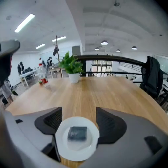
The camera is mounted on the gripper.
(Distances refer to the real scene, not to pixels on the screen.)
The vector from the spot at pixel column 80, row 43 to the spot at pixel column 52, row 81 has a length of 537.9 cm.
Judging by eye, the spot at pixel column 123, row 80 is 51.6 cm from the camera.
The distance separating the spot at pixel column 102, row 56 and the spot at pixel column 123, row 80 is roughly 39.5 cm.
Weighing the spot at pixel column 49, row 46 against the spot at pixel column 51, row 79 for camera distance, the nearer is the spot at pixel column 51, row 79.
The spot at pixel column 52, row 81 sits 52.2 cm from the camera.
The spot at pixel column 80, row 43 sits 414.1 cm from the camera.
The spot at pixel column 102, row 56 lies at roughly 59.9 cm from the camera.
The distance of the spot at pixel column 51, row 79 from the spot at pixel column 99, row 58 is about 69.6 cm.
